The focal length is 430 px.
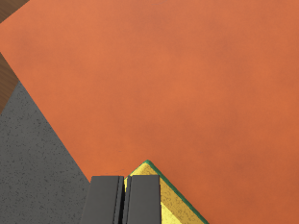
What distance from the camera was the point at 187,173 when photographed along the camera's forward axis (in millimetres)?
347

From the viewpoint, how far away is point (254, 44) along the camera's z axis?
30.4 cm

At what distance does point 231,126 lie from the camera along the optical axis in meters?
0.326

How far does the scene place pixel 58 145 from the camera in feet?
1.228

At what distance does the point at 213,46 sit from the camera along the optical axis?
312 mm

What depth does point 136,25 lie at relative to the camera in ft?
1.065

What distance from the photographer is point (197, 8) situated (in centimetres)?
30.8

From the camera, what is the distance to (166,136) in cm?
34.3
